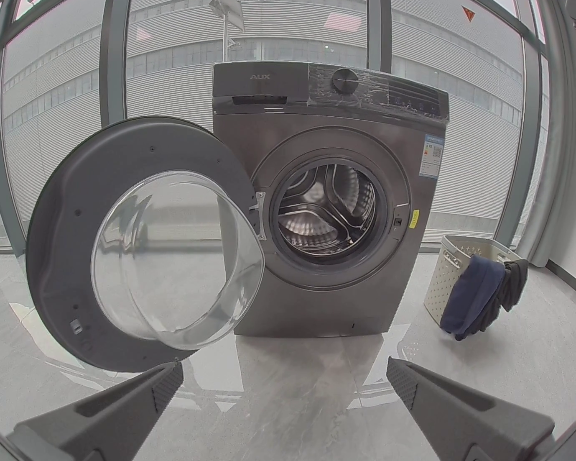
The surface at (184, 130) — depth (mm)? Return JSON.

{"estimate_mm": 302}

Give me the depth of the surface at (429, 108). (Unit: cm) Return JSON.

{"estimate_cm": 45.4}

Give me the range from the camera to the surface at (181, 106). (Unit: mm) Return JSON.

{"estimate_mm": 1081}

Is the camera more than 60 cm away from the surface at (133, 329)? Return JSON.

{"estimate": false}

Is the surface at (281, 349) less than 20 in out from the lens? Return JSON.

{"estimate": false}

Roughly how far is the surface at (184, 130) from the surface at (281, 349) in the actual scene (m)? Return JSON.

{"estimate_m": 0.711}

